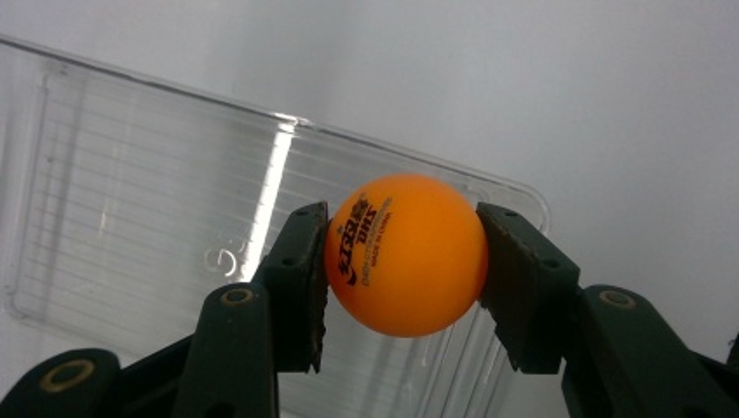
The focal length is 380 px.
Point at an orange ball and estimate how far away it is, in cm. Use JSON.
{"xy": [406, 242], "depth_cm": 7.2}
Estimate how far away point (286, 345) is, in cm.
7.2
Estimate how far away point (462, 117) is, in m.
0.187
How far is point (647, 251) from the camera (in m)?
0.184
